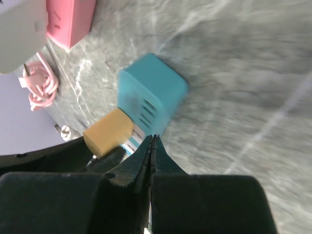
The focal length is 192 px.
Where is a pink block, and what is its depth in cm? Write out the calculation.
Pixel: (71, 19)
Opposite edges: (48, 24), (90, 24)
Size in the image = 90 - 48 = 42 px
Physical size ~ 3.5 cm
Distance = focal length * physical size / size in the image = 192 * 3.5 / 42 = 16.0 cm
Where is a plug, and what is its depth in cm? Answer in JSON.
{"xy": [108, 131], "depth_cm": 18.2}
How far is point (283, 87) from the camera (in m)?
0.11
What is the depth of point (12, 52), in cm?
14.2
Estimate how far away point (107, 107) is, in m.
0.30
